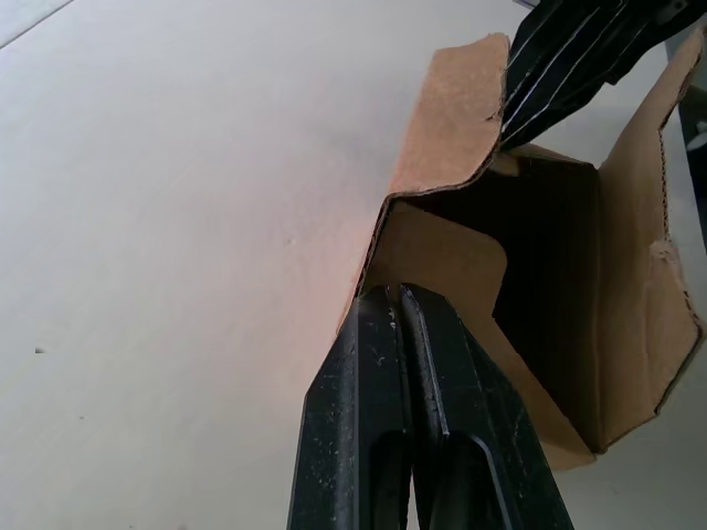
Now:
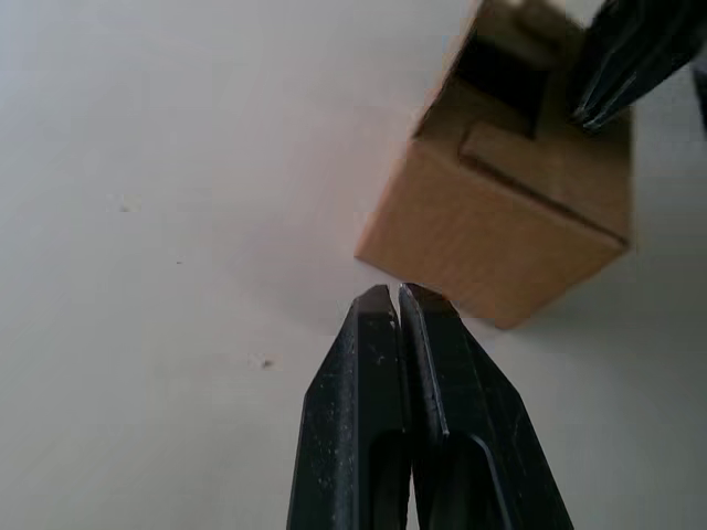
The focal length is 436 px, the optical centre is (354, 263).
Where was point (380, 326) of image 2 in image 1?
on the gripper
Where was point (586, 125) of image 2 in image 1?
moved
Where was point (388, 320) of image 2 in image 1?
on the gripper
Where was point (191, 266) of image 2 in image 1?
[110, 418]
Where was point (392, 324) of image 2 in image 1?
on the gripper
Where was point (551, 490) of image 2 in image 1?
on the gripper
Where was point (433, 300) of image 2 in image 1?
on the gripper
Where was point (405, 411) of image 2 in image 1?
on the gripper
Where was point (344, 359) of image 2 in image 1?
on the gripper
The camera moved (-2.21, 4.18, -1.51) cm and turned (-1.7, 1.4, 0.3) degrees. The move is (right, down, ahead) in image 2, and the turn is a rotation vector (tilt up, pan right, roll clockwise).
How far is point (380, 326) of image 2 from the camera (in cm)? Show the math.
Same point in image 1: it moves with the camera, so can't triangulate
Depth ≈ 7.3 cm
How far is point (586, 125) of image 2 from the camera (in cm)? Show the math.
Same point in image 1: it moved, so can't triangulate
Depth ≈ 14.1 cm
